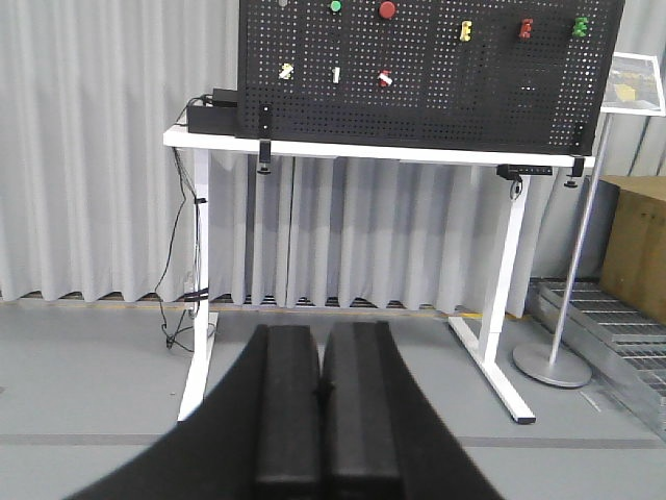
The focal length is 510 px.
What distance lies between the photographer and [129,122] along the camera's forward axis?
6.354 ft

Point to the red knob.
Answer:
(388, 9)

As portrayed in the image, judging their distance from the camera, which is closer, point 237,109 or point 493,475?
point 237,109

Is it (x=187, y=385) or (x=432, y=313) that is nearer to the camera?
(x=187, y=385)

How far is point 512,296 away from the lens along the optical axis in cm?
229.0

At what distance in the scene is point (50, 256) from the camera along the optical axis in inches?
79.81

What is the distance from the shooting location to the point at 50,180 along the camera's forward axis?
6.461 ft

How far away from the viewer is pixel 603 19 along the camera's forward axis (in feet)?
4.40

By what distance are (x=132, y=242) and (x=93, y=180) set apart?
28.0 centimetres

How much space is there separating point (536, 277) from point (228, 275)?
1456 millimetres

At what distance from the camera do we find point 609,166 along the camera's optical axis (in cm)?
233.3

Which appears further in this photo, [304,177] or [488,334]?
[304,177]

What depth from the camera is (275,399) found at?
89mm

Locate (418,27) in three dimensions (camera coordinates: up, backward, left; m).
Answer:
(0.501, -1.291, -0.240)

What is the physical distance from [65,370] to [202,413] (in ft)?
6.06

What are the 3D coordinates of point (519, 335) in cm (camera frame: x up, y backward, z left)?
(-45.7, -218.1, -83.0)

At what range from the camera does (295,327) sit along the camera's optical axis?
11.6 cm

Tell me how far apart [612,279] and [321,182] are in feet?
4.21
